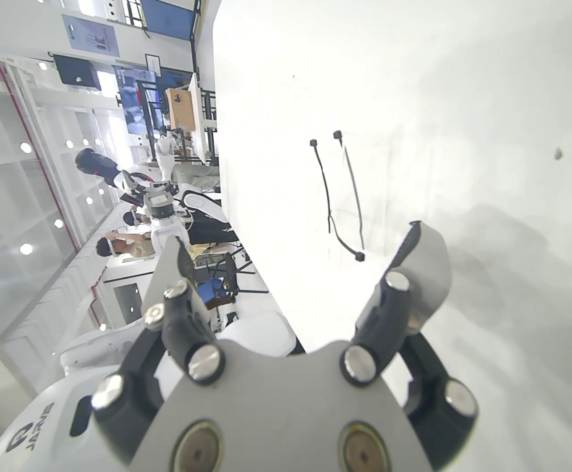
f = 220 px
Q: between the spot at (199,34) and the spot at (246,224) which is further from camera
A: The spot at (199,34).
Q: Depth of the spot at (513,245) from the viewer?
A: 0.09 meters.
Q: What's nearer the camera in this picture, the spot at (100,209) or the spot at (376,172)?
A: The spot at (376,172).
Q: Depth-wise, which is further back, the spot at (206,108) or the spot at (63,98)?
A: The spot at (63,98).
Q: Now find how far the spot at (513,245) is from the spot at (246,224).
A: 0.46 meters.
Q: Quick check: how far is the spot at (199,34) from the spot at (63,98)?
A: 2.93 meters.
